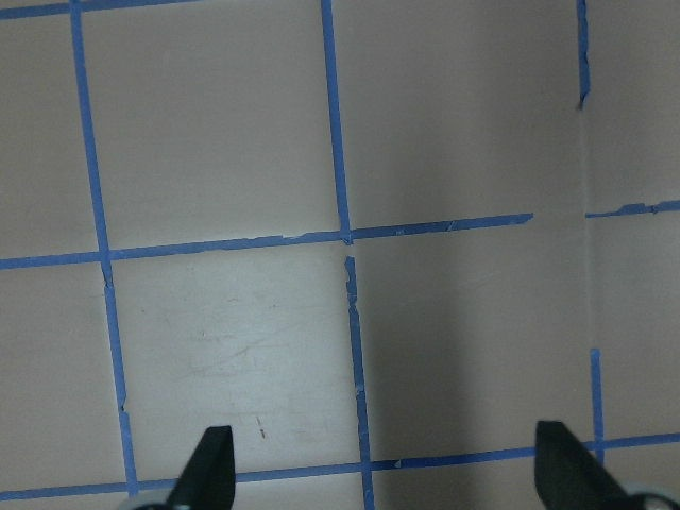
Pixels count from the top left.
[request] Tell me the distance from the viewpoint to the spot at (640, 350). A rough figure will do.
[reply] 0.50 m.
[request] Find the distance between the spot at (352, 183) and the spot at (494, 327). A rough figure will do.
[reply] 0.20 m.
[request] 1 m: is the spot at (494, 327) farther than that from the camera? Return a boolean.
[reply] False
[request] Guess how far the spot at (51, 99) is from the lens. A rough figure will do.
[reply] 0.48 m.
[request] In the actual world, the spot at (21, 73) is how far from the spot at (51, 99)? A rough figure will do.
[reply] 0.04 m.
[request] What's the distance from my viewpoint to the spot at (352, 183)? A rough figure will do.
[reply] 0.49 m.
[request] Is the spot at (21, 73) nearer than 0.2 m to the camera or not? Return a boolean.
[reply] False
